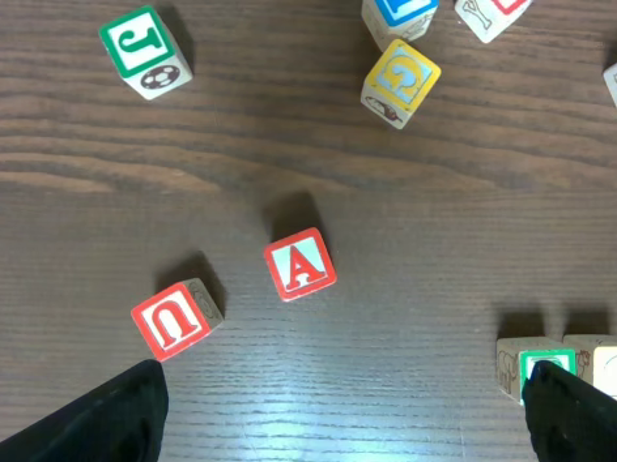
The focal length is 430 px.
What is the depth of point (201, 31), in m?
0.246
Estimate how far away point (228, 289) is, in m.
0.242
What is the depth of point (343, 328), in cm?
24.4
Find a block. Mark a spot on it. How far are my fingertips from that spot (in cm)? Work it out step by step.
Where the fingertips would meet: at (338, 385), depth: about 9.5 cm
Block: at (137, 39), depth: about 21.3 cm
Forward = object depth - fingertip depth = 21.3 - 9.5 = 11.8 cm
Right of the fingertips: about -10.3 cm
Down from the fingertips: about -13.3 cm
Total distance = sqrt(forward^2 + right^2 + down^2) = sqrt(11.8^2 + (-10.3)^2 + (-13.3)^2) = 20.5 cm
